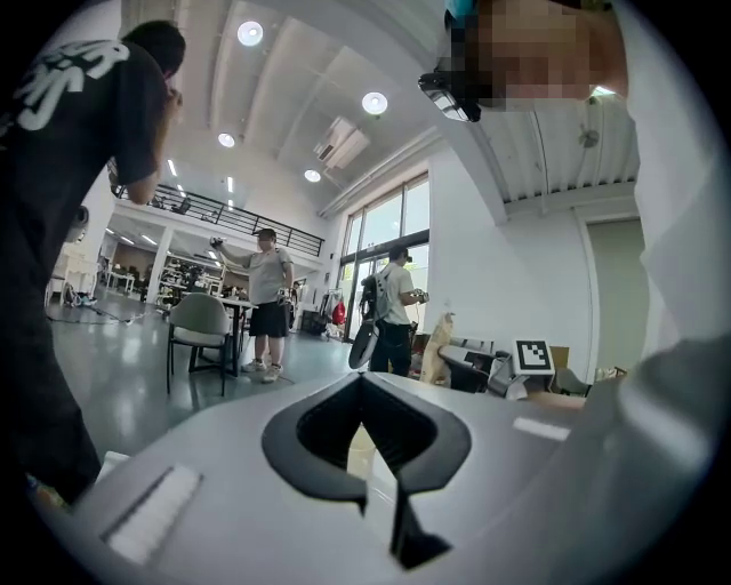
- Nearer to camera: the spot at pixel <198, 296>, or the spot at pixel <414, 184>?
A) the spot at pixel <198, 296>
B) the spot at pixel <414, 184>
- A
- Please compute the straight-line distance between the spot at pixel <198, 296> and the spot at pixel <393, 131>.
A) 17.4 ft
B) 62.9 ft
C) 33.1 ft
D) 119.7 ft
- A
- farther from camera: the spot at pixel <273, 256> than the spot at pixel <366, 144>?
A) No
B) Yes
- A
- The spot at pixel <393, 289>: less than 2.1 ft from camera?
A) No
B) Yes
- A
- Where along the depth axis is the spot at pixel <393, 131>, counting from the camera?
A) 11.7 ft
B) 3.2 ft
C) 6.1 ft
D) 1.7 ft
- A
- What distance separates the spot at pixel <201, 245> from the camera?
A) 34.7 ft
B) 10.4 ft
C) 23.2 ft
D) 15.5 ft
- D
